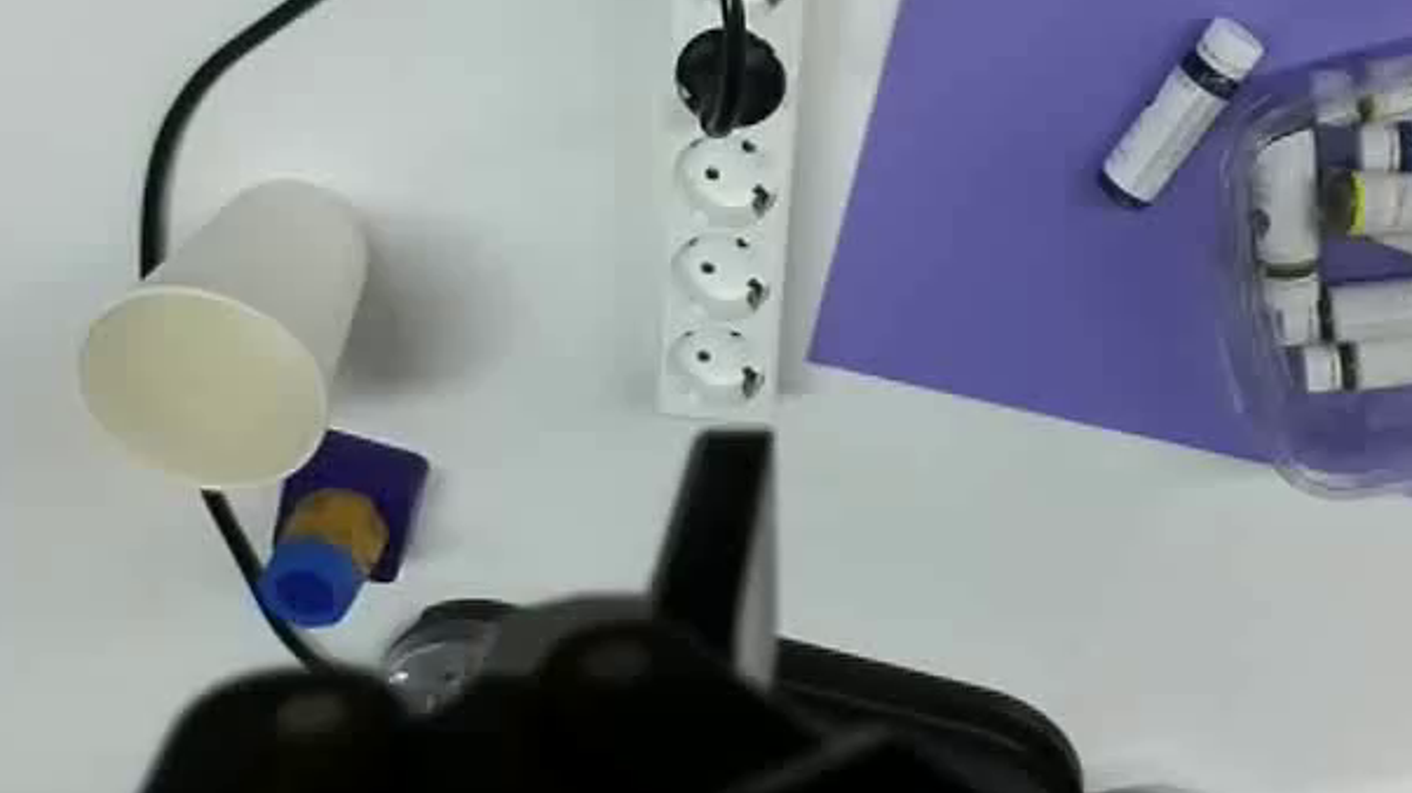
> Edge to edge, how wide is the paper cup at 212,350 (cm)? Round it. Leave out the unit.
8
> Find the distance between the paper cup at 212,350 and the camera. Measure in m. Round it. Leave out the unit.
0.59
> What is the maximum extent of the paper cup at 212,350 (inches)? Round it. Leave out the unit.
5
